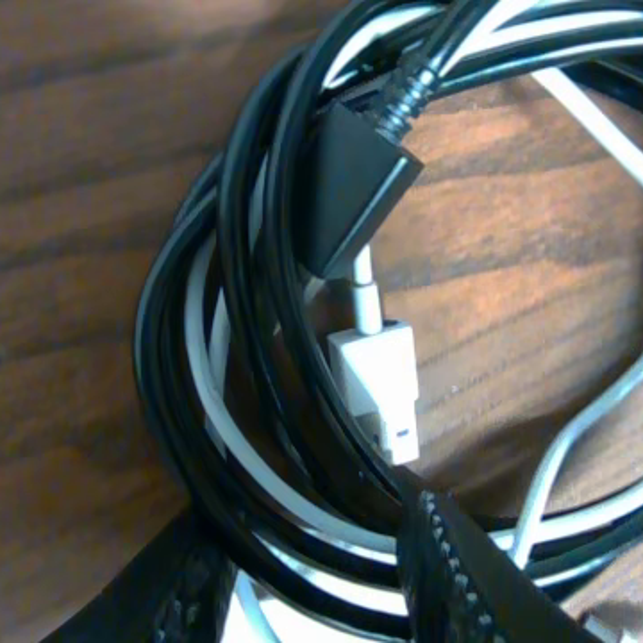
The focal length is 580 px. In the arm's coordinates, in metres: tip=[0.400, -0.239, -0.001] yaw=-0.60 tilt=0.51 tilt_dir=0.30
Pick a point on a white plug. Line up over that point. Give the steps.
White plug: at (374, 349)
Where the gripper would land: (314, 527)
Offset right in the image ≈ 0.009 m
Offset up in the image ≈ 0.029 m
Image right, in the arm's axes = (cos(yaw), sin(yaw)) = (cos(-0.60), sin(-0.60)) = (0.825, -0.565)
Image up, in the arm's axes = (-sin(yaw), cos(yaw)) = (0.565, 0.825)
Move = offset right × image right + offset up × image up = 0.009 × (0.825, -0.565) + 0.029 × (0.565, 0.825) = (0.024, 0.019) m
New position = tip + move = (0.400, -0.239) + (0.024, 0.019) = (0.424, -0.220) m
Length of the move = √(0.024² + 0.019²) = 0.031 m
Already lined up (within 0.02 m)? 0.031 ≥ 0.02, so no
